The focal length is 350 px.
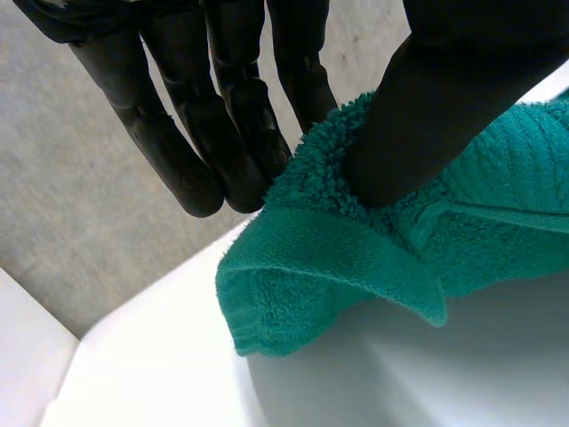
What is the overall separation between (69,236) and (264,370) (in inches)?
17.04

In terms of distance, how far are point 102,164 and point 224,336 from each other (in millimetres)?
357

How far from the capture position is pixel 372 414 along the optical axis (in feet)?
0.695

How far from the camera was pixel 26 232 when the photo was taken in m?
0.532

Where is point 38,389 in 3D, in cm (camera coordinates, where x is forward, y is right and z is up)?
(43.4, -31.0, -21.7)

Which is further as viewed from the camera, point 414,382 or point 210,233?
point 210,233

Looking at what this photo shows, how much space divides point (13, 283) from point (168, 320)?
27.1 centimetres

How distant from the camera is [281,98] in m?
0.620

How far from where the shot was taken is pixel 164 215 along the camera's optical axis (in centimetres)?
59.9

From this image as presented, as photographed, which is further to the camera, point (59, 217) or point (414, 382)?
point (59, 217)

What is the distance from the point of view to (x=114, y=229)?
57.6cm

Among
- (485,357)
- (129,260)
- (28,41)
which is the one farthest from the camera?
(129,260)

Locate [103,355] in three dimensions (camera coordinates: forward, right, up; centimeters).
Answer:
(47.4, -24.9, -19.0)

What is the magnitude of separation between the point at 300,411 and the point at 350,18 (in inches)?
25.20

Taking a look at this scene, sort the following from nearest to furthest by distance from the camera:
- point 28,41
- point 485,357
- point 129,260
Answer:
point 485,357, point 28,41, point 129,260

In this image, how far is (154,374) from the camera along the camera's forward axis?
367mm

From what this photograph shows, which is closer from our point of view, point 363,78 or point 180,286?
point 180,286

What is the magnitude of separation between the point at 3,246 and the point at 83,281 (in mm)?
123

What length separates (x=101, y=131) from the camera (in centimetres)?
53.2

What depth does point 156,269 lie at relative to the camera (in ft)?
2.023

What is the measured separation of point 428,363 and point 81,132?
547mm

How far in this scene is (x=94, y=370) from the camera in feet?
1.476

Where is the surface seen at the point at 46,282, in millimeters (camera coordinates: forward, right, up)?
(559, -386, -107)
